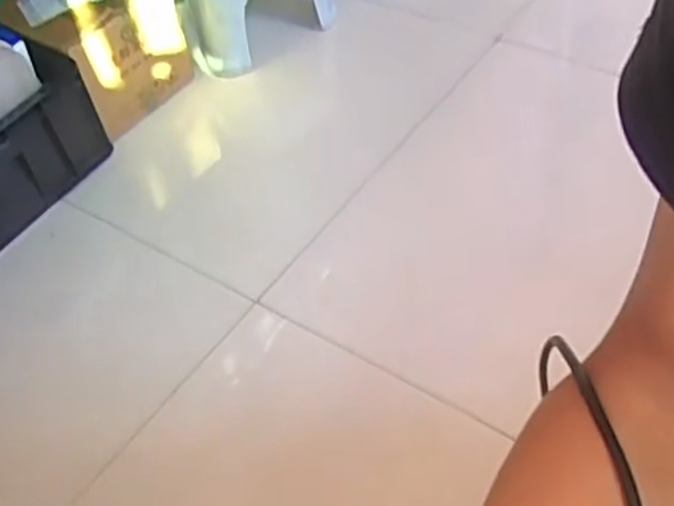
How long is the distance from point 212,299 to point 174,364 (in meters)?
0.096

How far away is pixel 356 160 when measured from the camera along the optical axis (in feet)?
4.617

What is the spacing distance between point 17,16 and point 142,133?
0.809 ft

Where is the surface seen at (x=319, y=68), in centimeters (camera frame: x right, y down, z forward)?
(-2.8, -29.5, 133.0)

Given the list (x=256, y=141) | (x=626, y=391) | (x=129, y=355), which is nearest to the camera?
(x=626, y=391)

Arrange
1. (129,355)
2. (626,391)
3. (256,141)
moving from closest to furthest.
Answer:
(626,391) < (129,355) < (256,141)

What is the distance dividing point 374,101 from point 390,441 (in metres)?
0.707

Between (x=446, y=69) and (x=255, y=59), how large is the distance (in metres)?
0.334

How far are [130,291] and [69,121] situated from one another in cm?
25.9

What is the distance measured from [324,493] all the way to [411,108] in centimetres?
78.1

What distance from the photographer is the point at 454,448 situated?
0.840 meters

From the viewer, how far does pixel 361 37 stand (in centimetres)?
132.6

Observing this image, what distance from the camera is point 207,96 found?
129.9 cm

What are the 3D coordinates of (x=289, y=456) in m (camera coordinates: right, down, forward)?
(-0.051, 0.222, 0.839)

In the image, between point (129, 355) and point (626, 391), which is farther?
point (129, 355)

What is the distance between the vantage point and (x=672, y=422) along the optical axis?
1.049 ft

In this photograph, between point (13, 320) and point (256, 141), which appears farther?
point (256, 141)

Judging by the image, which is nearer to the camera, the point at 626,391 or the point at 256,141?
the point at 626,391

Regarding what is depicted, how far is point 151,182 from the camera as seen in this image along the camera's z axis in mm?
1267

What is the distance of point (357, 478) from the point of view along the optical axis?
0.827 metres

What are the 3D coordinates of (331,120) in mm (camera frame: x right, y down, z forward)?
(-9, -220, 1374)

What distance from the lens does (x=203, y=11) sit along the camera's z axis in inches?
48.12

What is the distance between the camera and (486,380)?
90.6 cm
